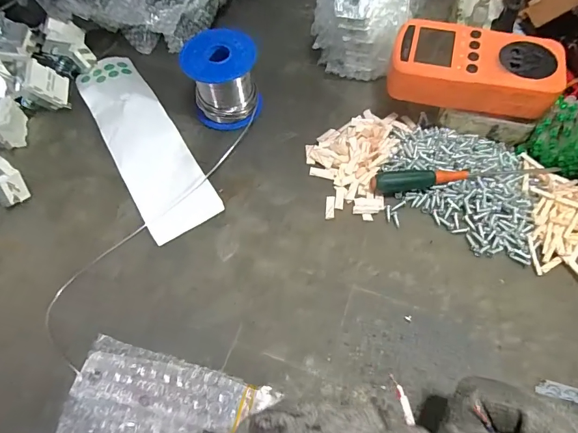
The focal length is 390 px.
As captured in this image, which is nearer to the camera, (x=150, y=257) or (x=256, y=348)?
(x=256, y=348)

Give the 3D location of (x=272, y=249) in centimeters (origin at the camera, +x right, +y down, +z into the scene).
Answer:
(-1.3, 2.6, 30.3)

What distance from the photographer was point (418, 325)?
0.272 m

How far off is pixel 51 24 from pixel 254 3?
0.214 meters

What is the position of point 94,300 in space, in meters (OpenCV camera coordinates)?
(-0.144, 0.062, 0.286)

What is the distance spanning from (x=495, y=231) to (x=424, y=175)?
69 mm

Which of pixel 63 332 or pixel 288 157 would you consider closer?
pixel 63 332

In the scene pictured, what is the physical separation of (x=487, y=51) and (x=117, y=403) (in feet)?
1.183

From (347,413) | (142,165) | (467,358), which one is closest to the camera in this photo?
(347,413)

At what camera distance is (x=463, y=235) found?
0.989 ft

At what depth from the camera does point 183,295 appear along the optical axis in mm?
288

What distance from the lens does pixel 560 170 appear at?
0.313m

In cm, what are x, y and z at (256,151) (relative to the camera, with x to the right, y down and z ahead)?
(-2.9, -5.9, 34.6)

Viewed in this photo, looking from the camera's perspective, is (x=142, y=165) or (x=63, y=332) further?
(x=142, y=165)

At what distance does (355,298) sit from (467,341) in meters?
0.081

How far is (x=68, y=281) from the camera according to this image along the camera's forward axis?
29.2 centimetres

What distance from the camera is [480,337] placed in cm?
26.6

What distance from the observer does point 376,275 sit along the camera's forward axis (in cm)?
29.1

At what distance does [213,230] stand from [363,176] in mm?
132

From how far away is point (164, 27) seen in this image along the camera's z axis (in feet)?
1.186

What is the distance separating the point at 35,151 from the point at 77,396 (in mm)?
227

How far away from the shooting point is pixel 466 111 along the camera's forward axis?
0.319 metres

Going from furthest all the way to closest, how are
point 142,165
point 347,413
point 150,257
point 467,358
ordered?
1. point 142,165
2. point 150,257
3. point 467,358
4. point 347,413
